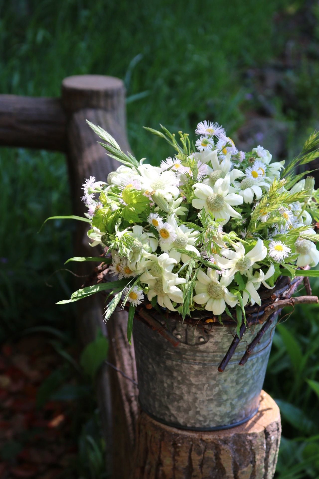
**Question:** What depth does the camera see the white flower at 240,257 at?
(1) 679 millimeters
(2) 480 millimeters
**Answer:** 1

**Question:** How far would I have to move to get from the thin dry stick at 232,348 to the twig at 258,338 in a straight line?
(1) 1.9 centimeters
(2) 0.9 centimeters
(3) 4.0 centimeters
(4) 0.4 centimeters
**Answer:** 3

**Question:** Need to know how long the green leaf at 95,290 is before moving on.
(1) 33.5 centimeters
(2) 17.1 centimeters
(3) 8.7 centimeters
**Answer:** 3

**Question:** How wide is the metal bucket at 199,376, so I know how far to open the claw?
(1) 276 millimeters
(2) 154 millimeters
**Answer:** 2

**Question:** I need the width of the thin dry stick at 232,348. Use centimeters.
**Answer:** 0.7 centimeters

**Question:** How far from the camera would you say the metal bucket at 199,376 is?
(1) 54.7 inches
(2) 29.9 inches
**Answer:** 2

